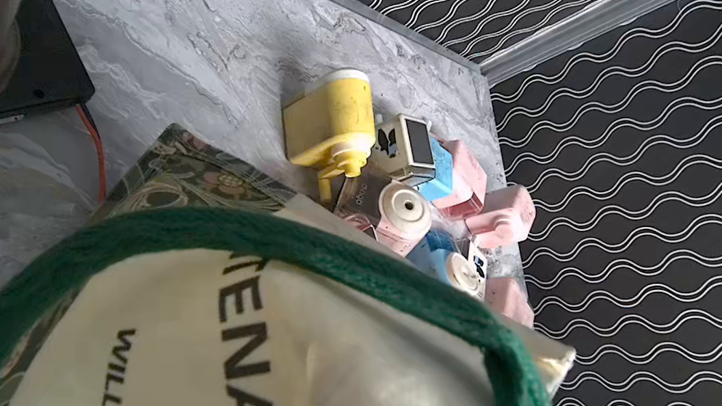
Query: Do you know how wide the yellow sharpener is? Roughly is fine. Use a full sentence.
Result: The real-world width of the yellow sharpener is close to 3 inches.
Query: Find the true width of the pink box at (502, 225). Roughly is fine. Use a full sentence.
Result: The width of the pink box at (502, 225) is 3 inches.
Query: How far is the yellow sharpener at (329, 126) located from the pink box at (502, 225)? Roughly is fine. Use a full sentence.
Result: The Euclidean distance from the yellow sharpener at (329, 126) to the pink box at (502, 225) measures 13 inches.
